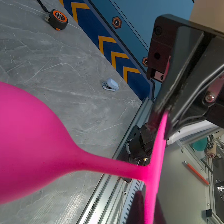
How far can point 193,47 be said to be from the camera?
106mm

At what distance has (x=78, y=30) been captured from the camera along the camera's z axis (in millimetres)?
681

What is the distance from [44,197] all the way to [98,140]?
0.183 m

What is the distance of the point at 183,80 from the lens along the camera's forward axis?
0.100m

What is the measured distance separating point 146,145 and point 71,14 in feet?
2.083

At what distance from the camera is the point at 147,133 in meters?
0.475

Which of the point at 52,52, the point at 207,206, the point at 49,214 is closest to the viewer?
the point at 49,214

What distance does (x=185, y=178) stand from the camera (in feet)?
2.281

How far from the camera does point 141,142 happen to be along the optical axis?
0.504m

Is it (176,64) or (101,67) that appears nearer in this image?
(176,64)

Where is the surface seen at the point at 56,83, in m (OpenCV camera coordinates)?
(-0.149, -0.078, 0.508)

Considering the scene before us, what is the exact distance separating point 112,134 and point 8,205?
291 mm

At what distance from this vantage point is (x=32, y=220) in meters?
0.345

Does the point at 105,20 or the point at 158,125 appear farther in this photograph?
the point at 105,20

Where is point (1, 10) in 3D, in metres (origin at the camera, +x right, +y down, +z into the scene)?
(-0.287, -0.258, 0.508)

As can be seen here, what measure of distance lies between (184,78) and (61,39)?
22.79 inches

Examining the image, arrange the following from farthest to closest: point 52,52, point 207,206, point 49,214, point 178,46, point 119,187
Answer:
point 207,206
point 52,52
point 119,187
point 49,214
point 178,46

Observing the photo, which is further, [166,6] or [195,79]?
[166,6]

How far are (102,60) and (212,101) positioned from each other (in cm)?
61.7

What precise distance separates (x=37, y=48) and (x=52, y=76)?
0.295ft

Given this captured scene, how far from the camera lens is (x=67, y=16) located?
2.233ft

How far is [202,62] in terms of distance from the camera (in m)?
0.097

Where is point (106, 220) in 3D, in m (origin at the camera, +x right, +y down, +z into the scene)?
(-0.007, 0.242, 0.421)
